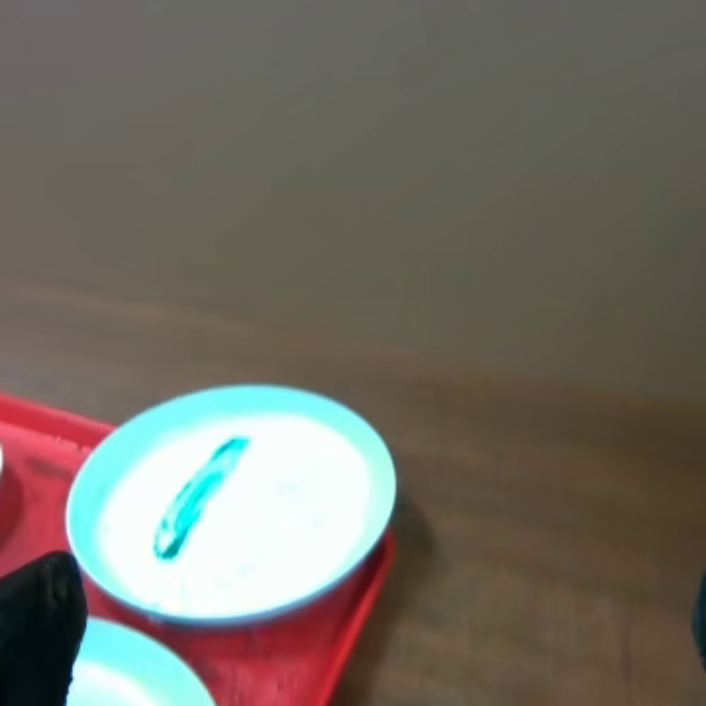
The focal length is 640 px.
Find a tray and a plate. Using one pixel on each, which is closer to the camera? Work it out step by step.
Tray: pixel (271, 663), depth: about 29.3 cm
Plate: pixel (232, 493), depth: about 38.7 cm
Depths: 29.3 < 38.7
Closer to the camera: tray
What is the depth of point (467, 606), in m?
0.344
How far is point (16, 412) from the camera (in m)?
0.449
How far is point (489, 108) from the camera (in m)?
0.542
